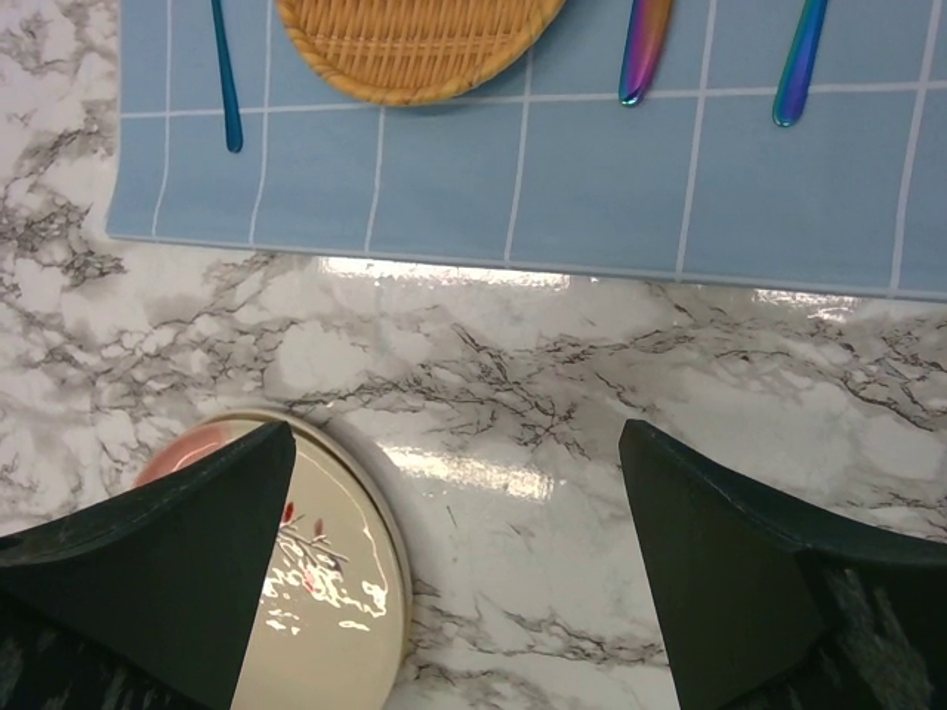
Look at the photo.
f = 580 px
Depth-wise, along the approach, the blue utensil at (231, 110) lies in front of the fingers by 26.6 centimetres.
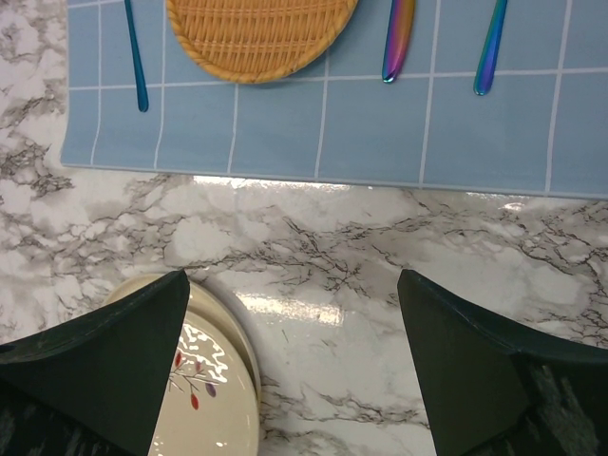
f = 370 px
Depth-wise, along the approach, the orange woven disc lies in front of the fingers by 24.0 centimetres.
